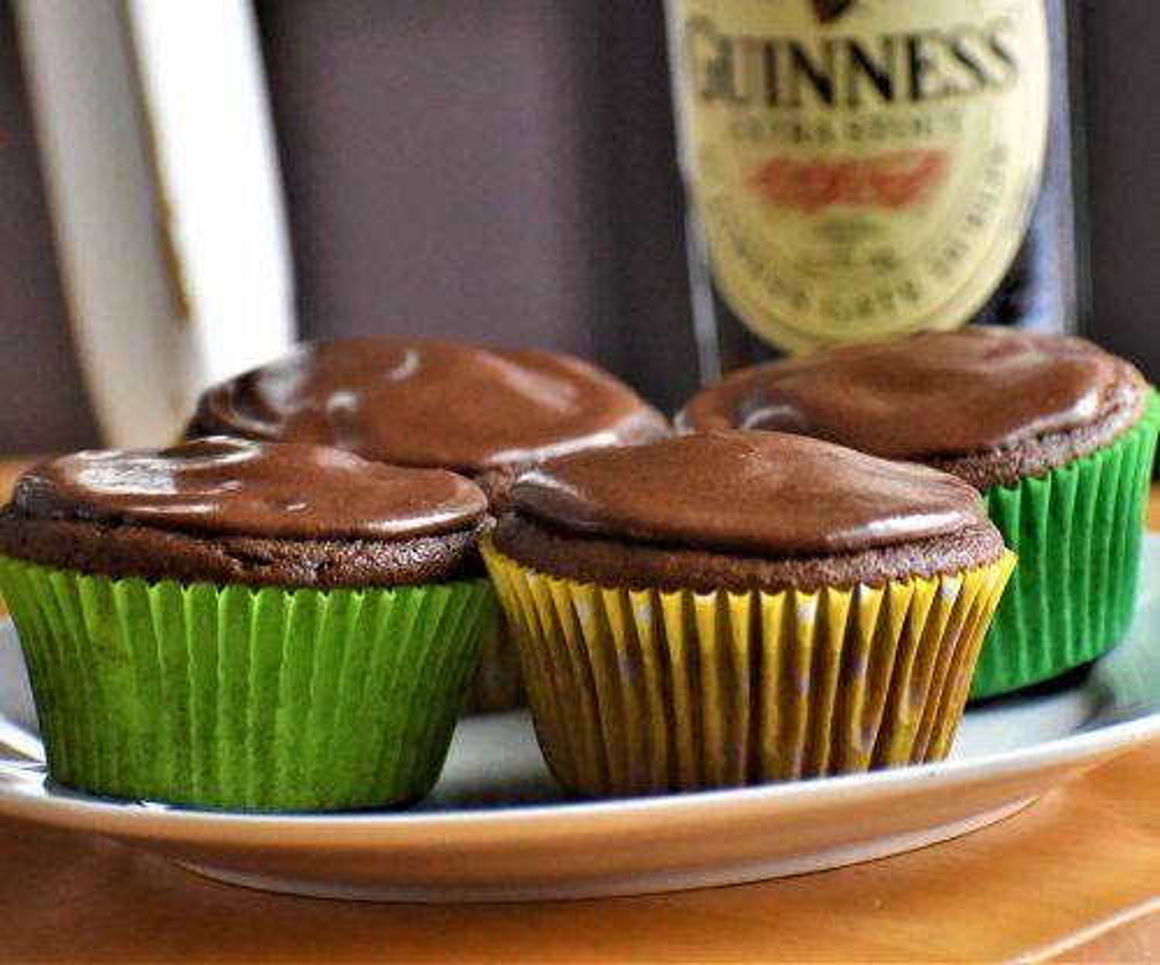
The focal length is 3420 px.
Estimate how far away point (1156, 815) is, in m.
0.468
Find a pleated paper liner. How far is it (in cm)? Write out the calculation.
Pixel: (743, 676)
Opposite edges: (525, 680), (970, 666)
Span in pixels = √((970 − 525)² + (680 − 666)²) = 445 px
Actual span ≈ 5.9 cm
Depth = focal length × actual span / span in pixels = 3420 × 5.9 / 445 = 45.3 cm
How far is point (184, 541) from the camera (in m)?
0.457
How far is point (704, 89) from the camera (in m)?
0.657
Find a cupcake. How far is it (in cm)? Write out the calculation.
Pixel: (743, 608)
Opposite edges: (506, 613), (994, 604)
Span in pixels = √((994 − 506)² + (613 − 604)²) = 488 px
Actual span ≈ 6.4 cm
Depth = focal length × actual span / span in pixels = 3420 × 6.4 / 488 = 44.9 cm
